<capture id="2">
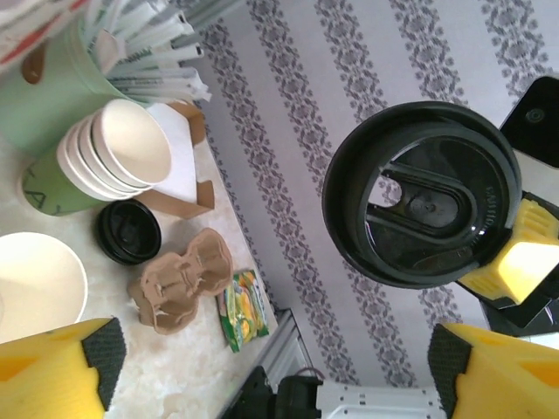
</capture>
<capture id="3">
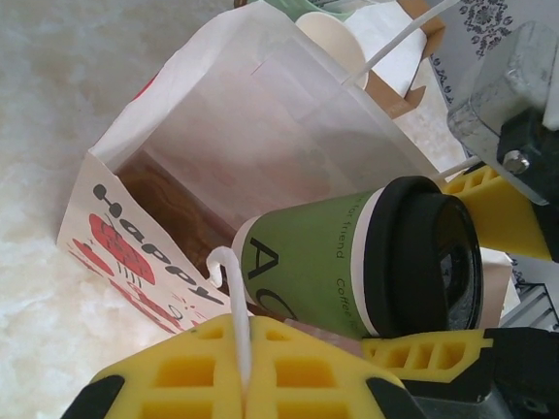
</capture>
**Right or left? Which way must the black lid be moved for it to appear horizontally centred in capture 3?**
left

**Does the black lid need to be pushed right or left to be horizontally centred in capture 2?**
right

